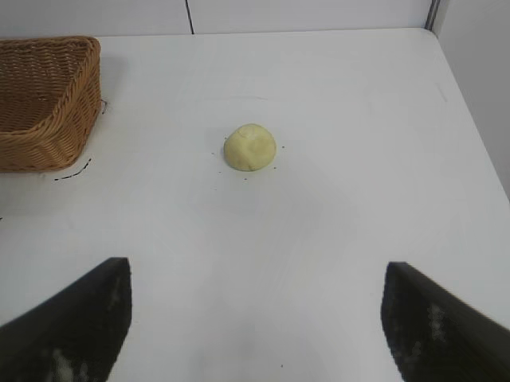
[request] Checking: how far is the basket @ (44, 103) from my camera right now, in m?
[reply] 0.577m from the camera.
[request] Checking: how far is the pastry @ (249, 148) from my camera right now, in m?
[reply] 0.468m from the camera.
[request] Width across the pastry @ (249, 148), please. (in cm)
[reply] Just about 6.4cm.
